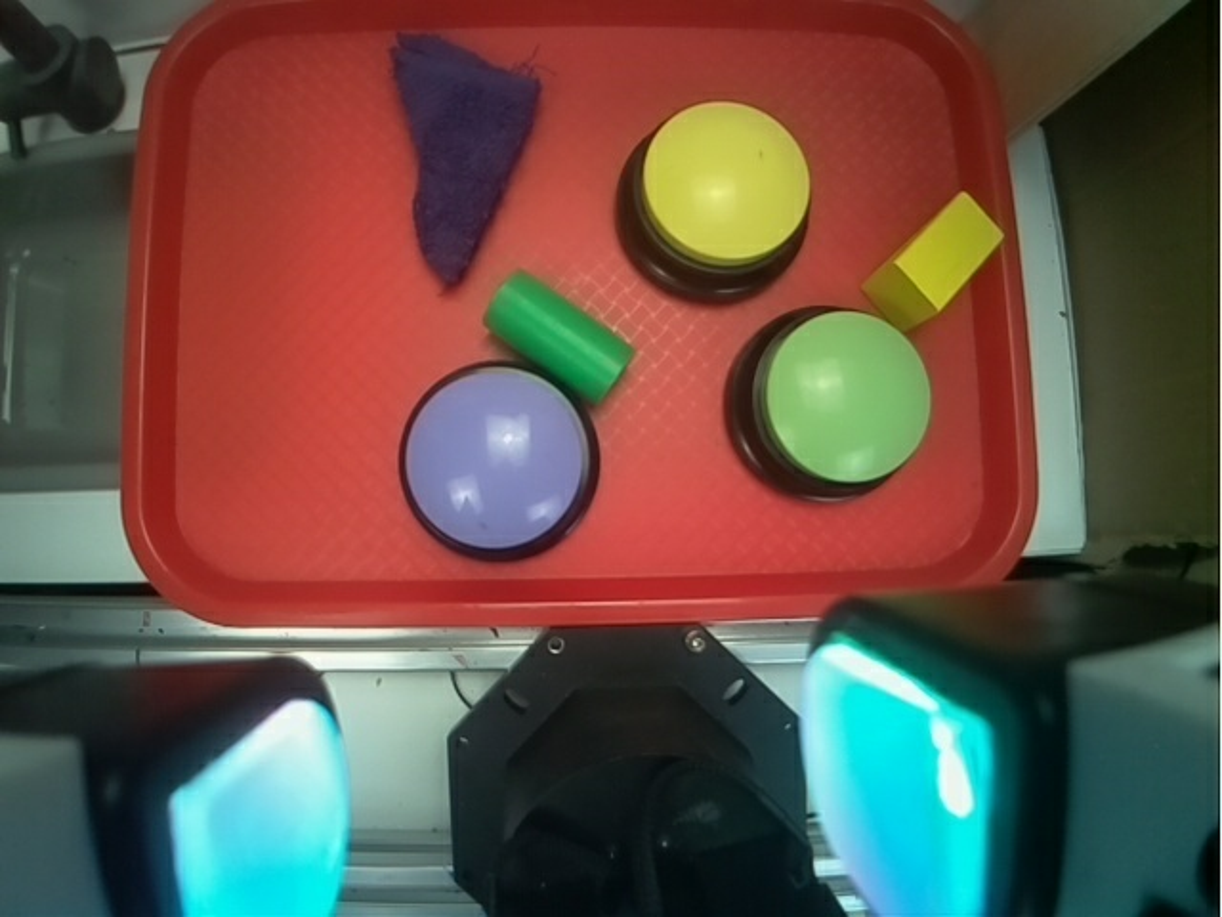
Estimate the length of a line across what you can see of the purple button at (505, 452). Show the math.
Real size: about 7.9 cm
Edges: (428, 531), (565, 393)
Apparent size = sqrt((565 - 428)^2 + (531 - 393)^2) = 194 px
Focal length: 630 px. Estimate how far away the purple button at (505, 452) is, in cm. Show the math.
Distance = focal length * real size / apparent size = 630 * 7.9 / 194 = 25.7 cm
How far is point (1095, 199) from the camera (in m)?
0.286
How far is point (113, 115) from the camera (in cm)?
29.7
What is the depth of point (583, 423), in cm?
26.6
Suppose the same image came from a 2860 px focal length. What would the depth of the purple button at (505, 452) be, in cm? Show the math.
Distance = focal length * real size / apparent size = 2860 * 7.9 / 194 = 116.5 cm
